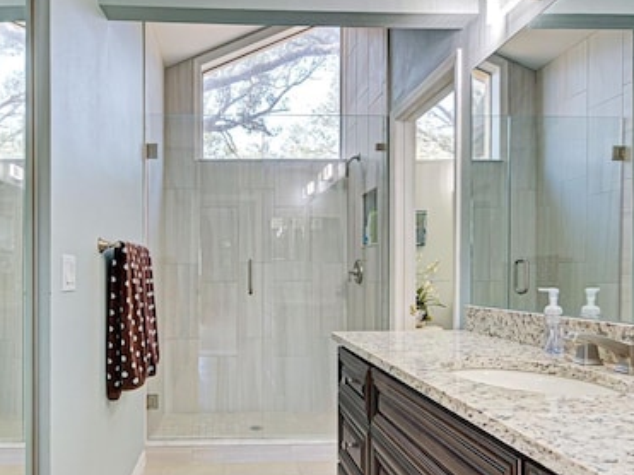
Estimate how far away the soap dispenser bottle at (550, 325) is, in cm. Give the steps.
Edges: (549, 287), (556, 354)
Physical size: about 21.1 cm
Size in pixels = sqrt((556 - 549)^2 + (354 - 287)^2) = 67 px
Focal length: about 640 px
Distance from the camera = focal length * physical size / size in pixels = 640 * 21.1 / 67 = 201.6 cm
